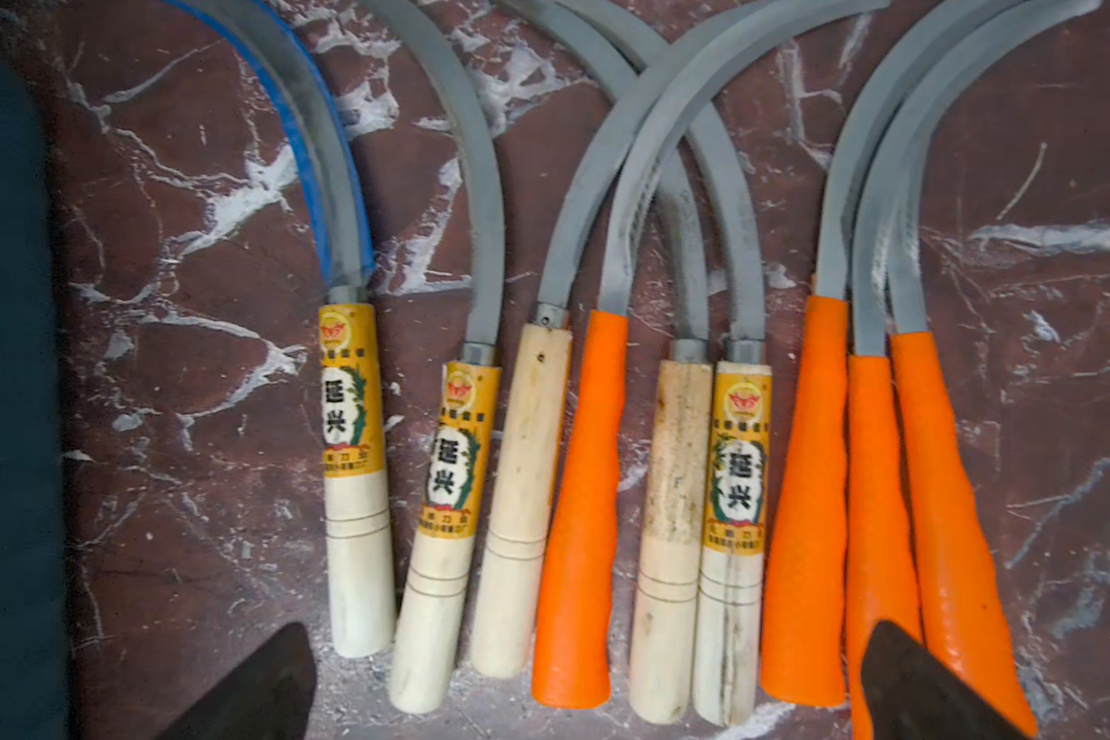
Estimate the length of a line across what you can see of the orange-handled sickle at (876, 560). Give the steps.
True size: about 2.4 cm
Opposite edges: (847, 562), (912, 559)
Size in pixels = sqrt((912 - 847)^2 + (562 - 559)^2) = 65 px
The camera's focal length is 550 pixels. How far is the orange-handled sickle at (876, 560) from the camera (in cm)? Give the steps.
Depth = focal length * true size / size in pixels = 550 * 2.4 / 65 = 20.3 cm
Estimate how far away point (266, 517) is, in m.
0.238
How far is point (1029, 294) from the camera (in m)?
0.223
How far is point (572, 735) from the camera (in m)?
0.232
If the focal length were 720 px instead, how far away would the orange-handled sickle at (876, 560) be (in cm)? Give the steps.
Depth = focal length * true size / size in pixels = 720 * 2.4 / 65 = 26.6 cm
